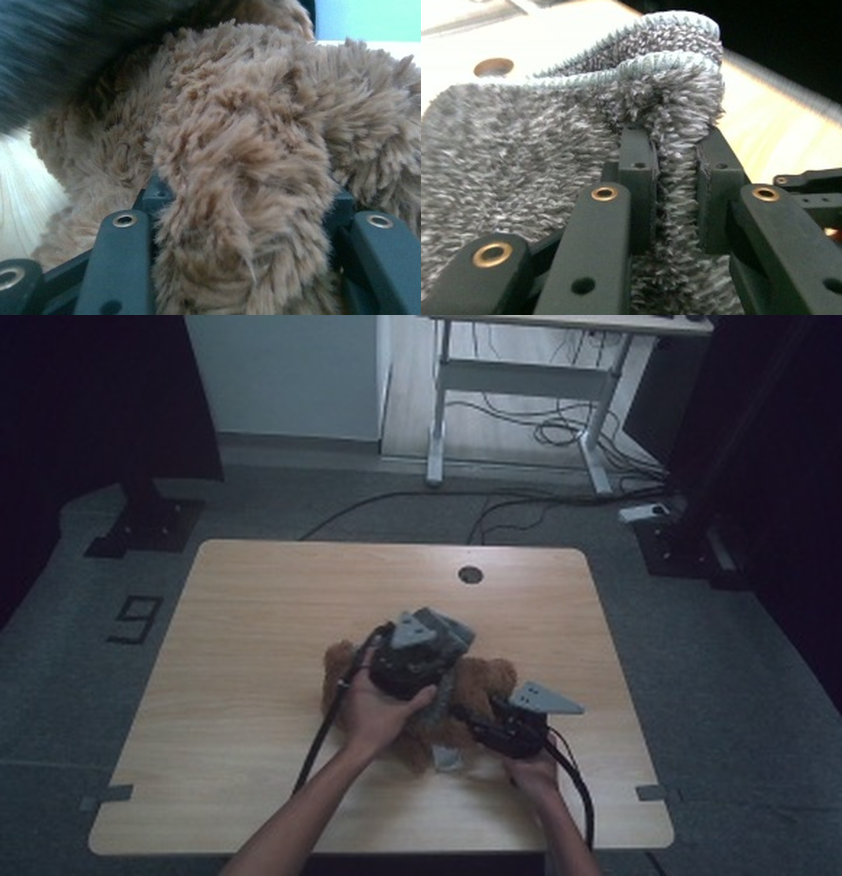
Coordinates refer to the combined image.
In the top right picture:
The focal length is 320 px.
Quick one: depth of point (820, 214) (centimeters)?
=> 16.5
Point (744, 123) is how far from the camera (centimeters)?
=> 35.8
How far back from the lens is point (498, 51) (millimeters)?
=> 410
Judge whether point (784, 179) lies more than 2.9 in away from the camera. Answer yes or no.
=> yes
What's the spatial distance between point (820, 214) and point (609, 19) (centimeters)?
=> 43.5
